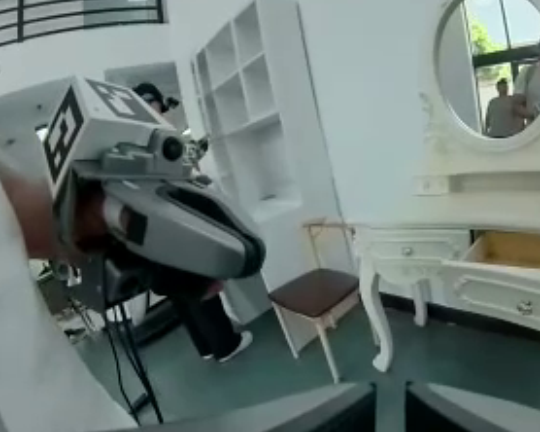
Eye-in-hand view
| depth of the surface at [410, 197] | 45.1 in |
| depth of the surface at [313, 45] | 64.9 in |
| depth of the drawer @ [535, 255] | 23.2 in |
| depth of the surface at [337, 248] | 68.3 in |
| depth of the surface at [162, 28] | 135.0 in |
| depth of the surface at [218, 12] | 93.2 in |
